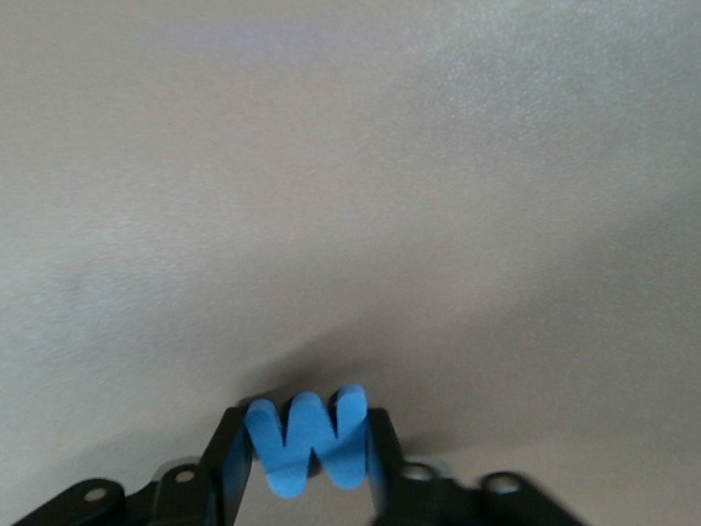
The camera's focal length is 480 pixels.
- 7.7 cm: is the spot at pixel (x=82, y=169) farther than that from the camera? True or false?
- true
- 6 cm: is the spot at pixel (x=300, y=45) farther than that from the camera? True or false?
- true
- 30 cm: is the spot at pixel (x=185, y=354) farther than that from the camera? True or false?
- false
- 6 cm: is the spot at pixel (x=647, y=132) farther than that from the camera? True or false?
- true
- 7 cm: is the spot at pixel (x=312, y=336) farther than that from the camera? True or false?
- true
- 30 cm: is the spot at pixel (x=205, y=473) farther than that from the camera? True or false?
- false
